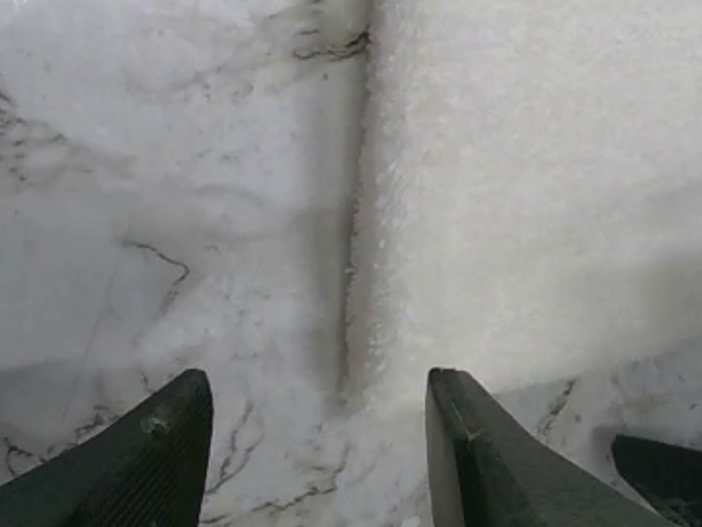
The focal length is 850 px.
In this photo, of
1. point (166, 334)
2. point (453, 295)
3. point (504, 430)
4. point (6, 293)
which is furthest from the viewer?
point (453, 295)

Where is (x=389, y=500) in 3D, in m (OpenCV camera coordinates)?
(0.010, 0.062, 0.220)

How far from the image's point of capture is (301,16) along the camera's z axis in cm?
18.0

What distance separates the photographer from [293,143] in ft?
0.606

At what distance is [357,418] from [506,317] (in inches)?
1.85

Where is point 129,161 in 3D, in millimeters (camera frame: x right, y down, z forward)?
(-42, -20, 163)

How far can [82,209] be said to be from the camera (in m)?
0.159

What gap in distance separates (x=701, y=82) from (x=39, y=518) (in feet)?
0.738

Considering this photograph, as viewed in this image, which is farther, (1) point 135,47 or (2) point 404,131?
(2) point 404,131

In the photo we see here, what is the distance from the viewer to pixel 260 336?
18.7 centimetres

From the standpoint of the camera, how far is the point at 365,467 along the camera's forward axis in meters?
0.213

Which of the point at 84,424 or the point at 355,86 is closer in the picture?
the point at 84,424

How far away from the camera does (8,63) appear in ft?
0.483

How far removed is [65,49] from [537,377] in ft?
0.490

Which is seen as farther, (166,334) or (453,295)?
(453,295)

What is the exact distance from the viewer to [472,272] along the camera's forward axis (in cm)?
20.8

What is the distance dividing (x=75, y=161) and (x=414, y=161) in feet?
0.242

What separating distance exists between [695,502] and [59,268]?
19.4cm

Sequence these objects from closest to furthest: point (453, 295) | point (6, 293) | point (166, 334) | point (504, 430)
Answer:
point (504, 430) < point (6, 293) < point (166, 334) < point (453, 295)

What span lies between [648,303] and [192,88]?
15.8 centimetres

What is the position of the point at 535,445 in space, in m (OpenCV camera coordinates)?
(0.023, 0.023, 0.105)

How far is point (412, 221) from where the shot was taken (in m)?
0.194

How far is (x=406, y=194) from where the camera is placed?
19.2cm
